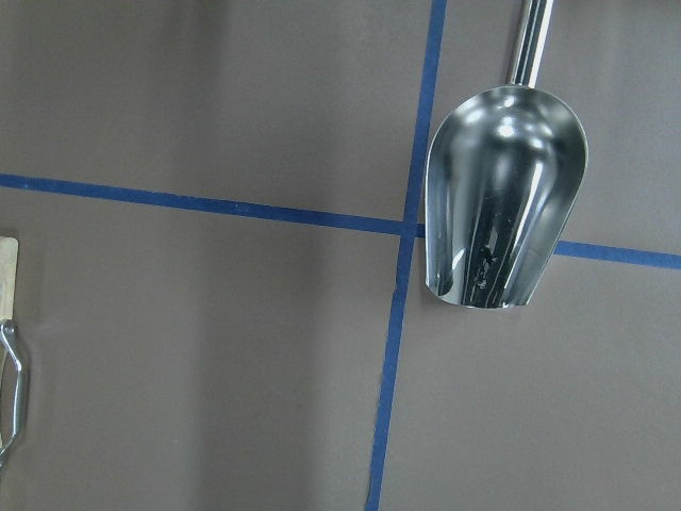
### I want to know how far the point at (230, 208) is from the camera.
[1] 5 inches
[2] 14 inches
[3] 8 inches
2

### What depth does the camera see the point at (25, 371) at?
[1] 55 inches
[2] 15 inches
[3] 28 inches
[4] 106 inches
2

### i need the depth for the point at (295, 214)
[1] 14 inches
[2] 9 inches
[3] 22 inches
1

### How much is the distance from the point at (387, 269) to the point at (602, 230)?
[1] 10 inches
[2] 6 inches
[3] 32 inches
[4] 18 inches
2

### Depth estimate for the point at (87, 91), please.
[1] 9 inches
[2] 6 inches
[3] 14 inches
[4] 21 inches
3

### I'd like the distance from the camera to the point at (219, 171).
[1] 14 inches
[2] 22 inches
1

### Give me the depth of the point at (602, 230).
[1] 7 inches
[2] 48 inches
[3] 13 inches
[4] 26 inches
3

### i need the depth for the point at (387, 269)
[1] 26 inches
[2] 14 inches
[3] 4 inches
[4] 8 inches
2

